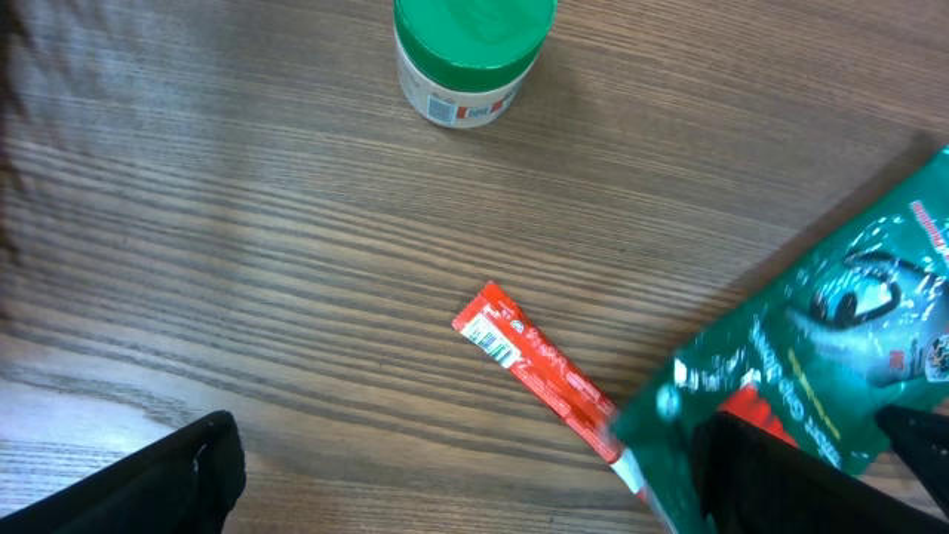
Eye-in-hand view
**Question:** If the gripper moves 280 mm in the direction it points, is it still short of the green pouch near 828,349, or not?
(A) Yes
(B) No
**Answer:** B

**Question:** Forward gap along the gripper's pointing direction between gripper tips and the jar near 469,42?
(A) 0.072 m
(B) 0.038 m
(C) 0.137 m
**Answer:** C

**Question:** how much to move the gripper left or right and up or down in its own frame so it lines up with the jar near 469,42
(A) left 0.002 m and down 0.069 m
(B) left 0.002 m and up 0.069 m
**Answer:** B

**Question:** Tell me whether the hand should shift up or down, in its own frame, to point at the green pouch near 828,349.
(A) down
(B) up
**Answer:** A

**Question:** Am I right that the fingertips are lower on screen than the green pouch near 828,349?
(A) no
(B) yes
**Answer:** B

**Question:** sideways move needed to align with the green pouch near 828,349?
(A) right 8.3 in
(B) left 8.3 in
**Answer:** A

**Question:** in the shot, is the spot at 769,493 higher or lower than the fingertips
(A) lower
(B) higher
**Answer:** A

